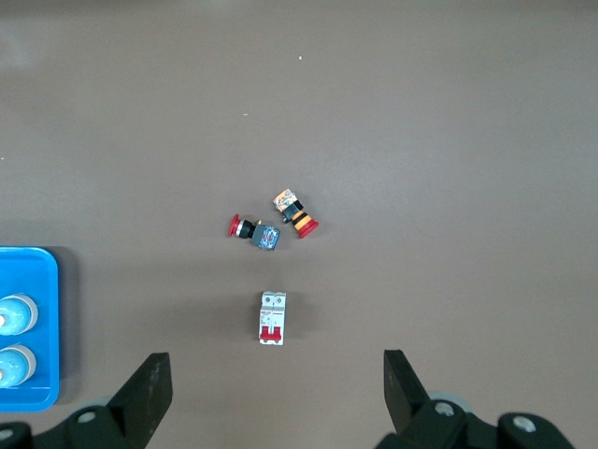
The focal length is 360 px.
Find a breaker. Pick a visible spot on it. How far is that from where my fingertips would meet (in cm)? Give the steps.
Where the fingertips would meet: at (277, 357), depth ≈ 16.4 cm
Breaker: at (273, 318), depth ≈ 53.5 cm
Forward = object depth - fingertip depth = 53.5 - 16.4 = 37.1 cm
Right of the fingertips ≈ -3.0 cm
Down from the fingertips ≈ 7.7 cm
Total distance = √(forward² + right² + down²) = √(37.1² + (-3.0)² + 7.7²) = 38.0 cm
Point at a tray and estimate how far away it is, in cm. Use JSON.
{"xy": [37, 327], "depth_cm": 59.2}
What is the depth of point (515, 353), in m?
0.60
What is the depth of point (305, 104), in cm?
58.6
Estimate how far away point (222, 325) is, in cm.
59.9
